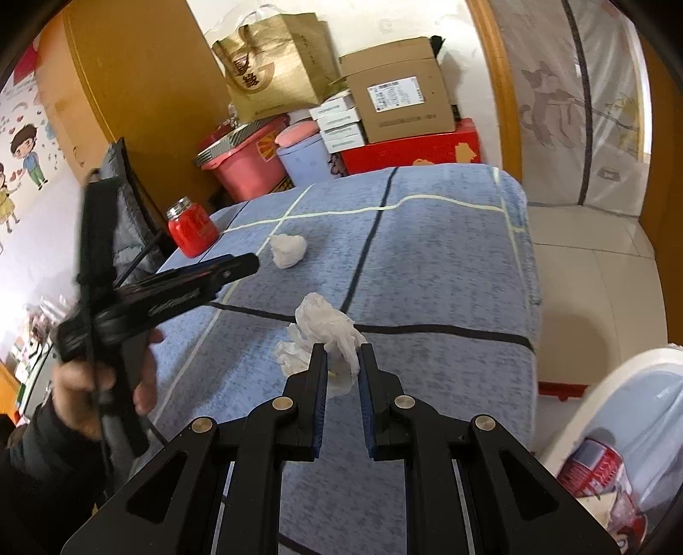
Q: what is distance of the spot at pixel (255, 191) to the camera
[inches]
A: 31.3 inches.
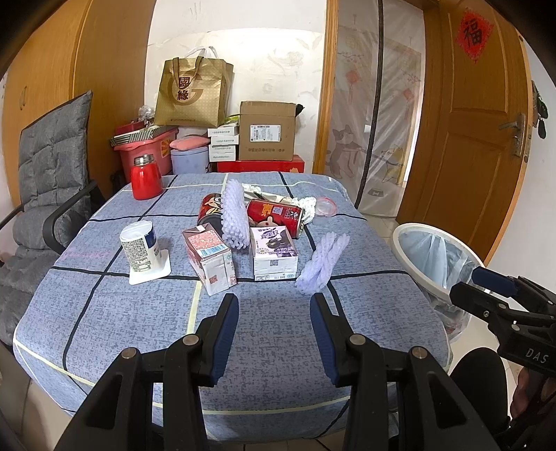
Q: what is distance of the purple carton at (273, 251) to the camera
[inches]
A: 9.5 inches.
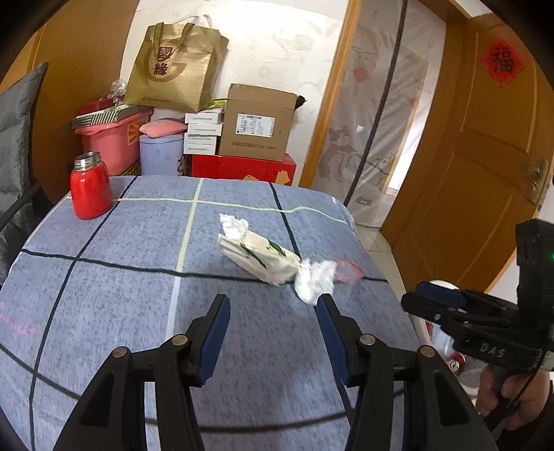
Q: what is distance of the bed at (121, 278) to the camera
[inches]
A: 7.8 inches.
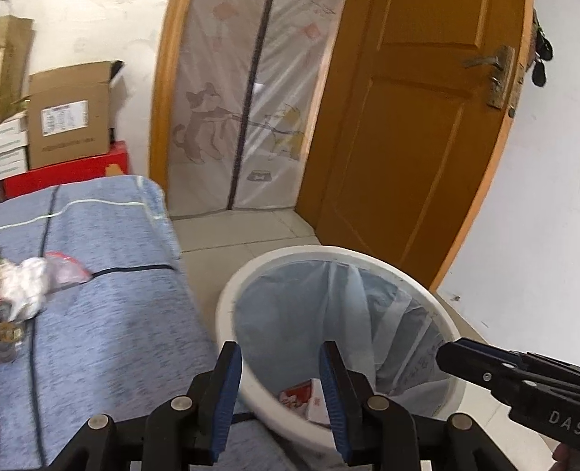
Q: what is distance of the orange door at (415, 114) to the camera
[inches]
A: 30.4 inches.
